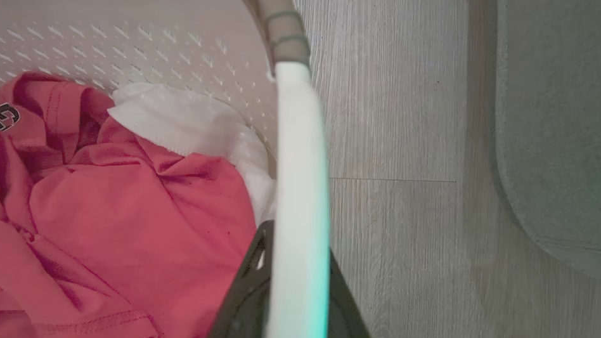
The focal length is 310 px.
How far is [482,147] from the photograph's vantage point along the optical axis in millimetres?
367

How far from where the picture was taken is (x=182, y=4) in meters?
0.12

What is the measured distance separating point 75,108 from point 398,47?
0.35 metres

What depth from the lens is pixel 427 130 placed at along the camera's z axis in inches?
14.80

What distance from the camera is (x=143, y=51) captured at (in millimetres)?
157

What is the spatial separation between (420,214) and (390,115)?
12.2 centimetres

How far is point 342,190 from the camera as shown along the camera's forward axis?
1.238 feet

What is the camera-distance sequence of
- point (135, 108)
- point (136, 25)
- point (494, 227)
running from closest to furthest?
point (136, 25) < point (135, 108) < point (494, 227)

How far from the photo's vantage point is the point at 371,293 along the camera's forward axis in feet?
1.20

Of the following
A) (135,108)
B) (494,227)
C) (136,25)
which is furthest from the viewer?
(494,227)

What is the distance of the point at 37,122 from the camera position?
17.3 centimetres

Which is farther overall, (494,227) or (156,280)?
(494,227)

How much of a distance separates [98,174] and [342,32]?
1.102 feet

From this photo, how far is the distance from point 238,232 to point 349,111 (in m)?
0.26

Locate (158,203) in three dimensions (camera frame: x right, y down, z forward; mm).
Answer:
(-77, 19, 165)

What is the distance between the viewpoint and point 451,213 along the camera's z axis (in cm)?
36.3

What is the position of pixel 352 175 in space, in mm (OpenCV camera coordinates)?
(62, 8, 378)

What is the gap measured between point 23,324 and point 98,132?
11.3 cm

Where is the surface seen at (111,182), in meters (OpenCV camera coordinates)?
(-0.104, 0.007, 0.166)

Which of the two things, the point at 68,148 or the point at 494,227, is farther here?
the point at 494,227

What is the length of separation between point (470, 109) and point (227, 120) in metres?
0.31

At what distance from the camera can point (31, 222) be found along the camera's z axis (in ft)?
0.52
